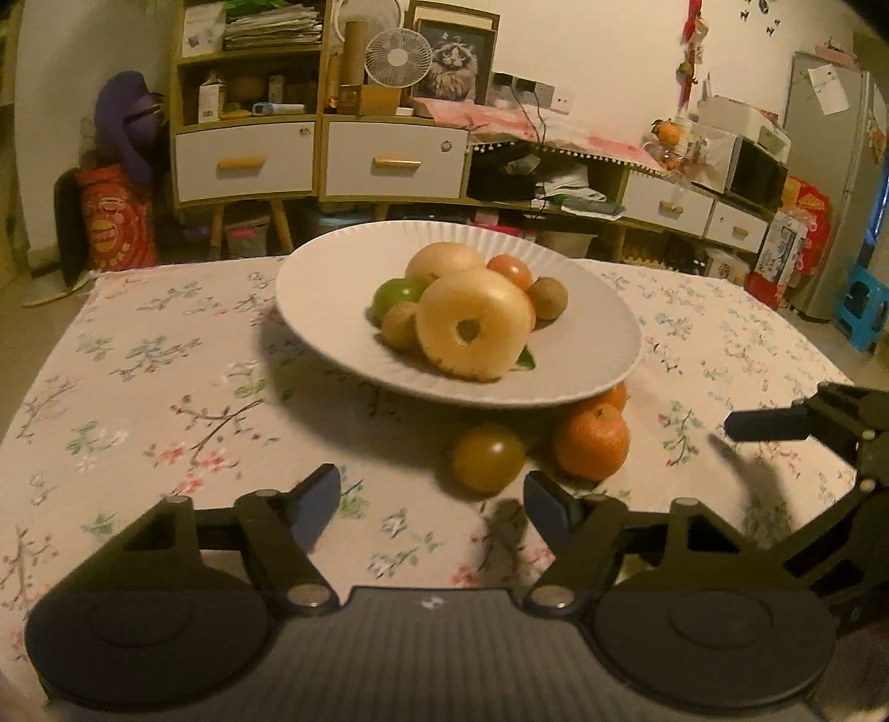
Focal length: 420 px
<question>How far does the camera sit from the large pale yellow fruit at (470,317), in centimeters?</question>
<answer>17.4</answer>
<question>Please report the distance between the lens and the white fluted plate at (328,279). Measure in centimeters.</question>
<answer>24.2</answer>
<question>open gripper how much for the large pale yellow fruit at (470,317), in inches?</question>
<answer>2.0</answer>
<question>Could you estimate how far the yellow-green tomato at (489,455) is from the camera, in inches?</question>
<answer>6.3</answer>
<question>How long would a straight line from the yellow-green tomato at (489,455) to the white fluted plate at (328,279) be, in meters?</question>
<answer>0.149</answer>
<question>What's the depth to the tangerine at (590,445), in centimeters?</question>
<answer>16.9</answer>
